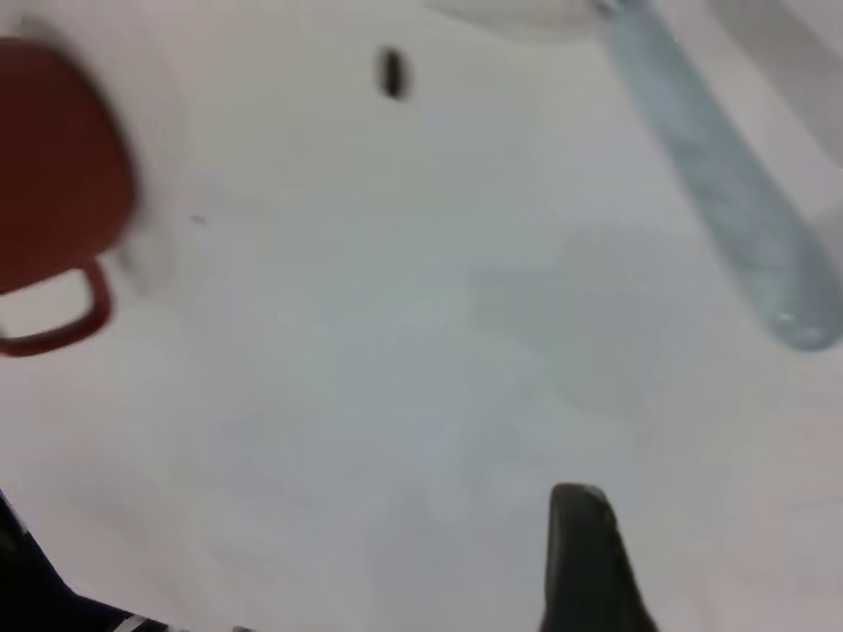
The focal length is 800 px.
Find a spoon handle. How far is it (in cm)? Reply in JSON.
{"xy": [725, 171], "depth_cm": 17.0}
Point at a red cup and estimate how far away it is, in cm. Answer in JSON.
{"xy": [52, 171], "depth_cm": 29.3}
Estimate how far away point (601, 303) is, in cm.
21.1
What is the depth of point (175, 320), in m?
0.38
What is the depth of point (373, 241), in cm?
25.8
